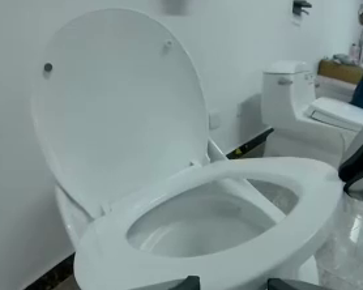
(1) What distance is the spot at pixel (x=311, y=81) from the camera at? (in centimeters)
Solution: approximately 107 cm
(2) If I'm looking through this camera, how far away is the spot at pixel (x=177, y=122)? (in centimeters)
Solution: approximately 49 cm
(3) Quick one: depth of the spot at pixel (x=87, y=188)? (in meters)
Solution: approximately 0.41 m
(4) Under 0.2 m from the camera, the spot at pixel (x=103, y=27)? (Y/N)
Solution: N
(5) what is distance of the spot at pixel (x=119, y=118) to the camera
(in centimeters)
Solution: approximately 43 cm
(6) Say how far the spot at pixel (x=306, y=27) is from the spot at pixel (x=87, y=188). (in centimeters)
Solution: approximately 199 cm
